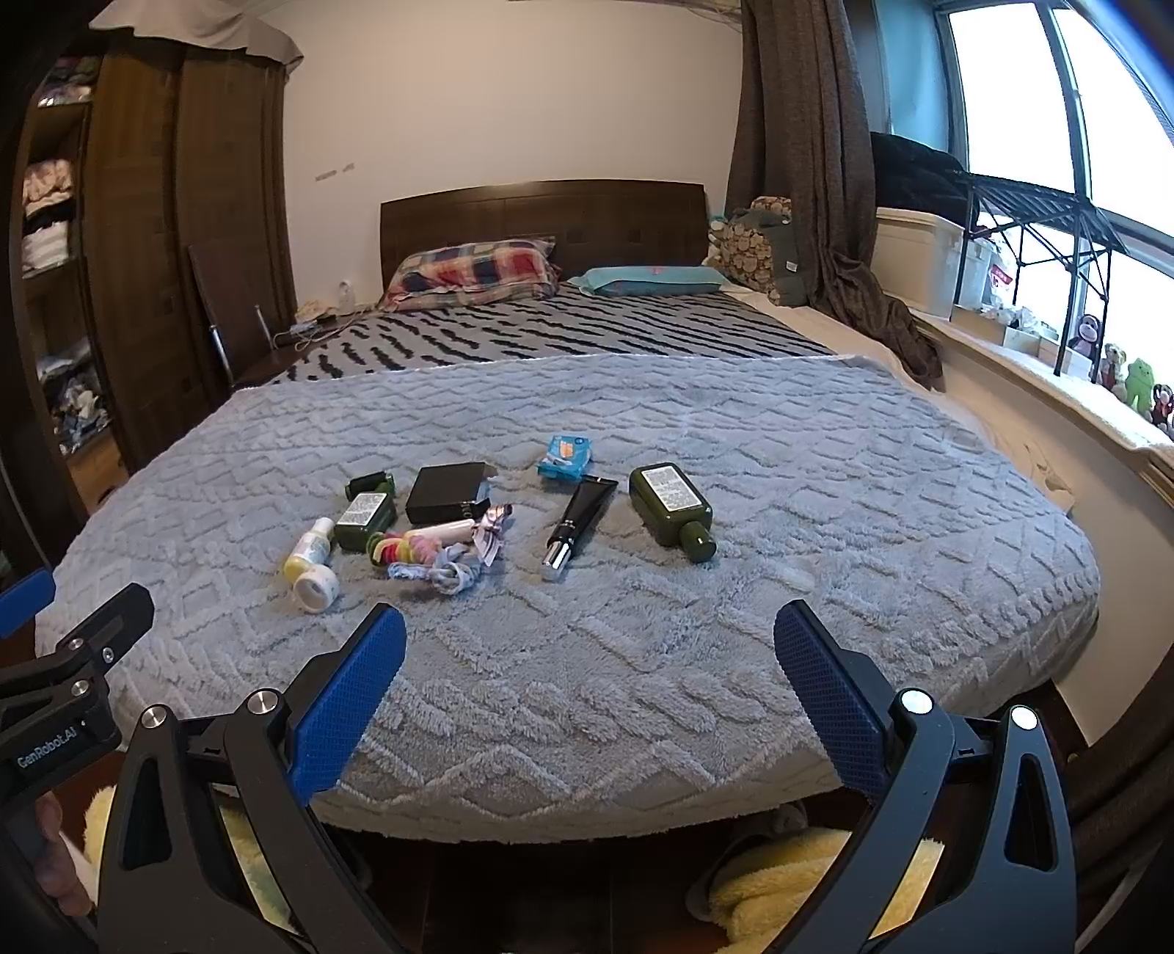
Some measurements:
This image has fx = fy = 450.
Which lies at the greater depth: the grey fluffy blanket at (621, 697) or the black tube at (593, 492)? The black tube
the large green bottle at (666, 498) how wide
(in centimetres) 5.1 cm
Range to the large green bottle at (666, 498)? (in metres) 0.369 m
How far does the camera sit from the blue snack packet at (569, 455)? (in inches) 18.8 in
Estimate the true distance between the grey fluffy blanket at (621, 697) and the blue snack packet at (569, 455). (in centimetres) 27.5 cm
